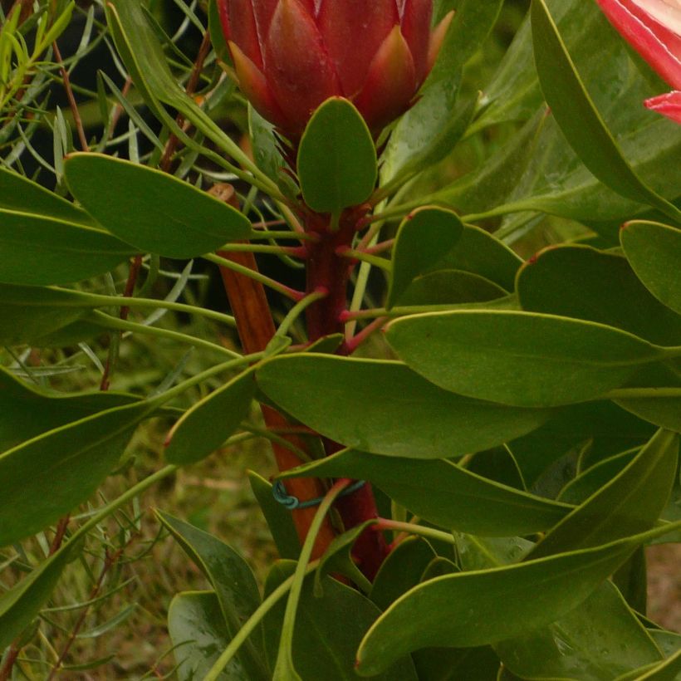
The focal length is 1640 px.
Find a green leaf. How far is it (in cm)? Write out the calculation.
Position in the image: (386, 418)
Edges: (259, 380), (538, 425)
Span in the image = √((538 - 259)² + (425 - 380)²) = 283 px
Physical span ≈ 10.3 cm
Distance from the camera = focal length × physical span / span in the image = 1640 × 10.3 / 283 = 59.7 cm
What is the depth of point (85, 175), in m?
0.572
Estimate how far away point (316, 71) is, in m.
0.612
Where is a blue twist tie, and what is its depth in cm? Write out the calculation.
Position in the image: (310, 502)
Edges: (275, 498), (365, 483)
Span in the image = √((365 - 275)² + (498 - 483)²) = 91 px
Physical span ≈ 3.9 cm
Distance from the camera = focal length × physical span / span in the image = 1640 × 3.9 / 91 = 70.3 cm
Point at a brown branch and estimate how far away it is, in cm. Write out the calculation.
Position in the image: (257, 340)
Edges: (217, 188), (316, 556)
Span in the image = √((316 - 217)² + (556 - 188)²) = 381 px
Physical span ≈ 16.5 cm
Distance from the camera = focal length × physical span / span in the image = 1640 × 16.5 / 381 = 71.0 cm
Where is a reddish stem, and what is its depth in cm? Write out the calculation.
Position in the image: (330, 324)
Edges: (318, 217), (370, 578)
Span in the image = √((370 - 318)² + (578 - 217)²) = 365 px
Physical span ≈ 15.3 cm
Distance from the camera = focal length × physical span / span in the image = 1640 × 15.3 / 365 = 68.7 cm
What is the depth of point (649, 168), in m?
0.634
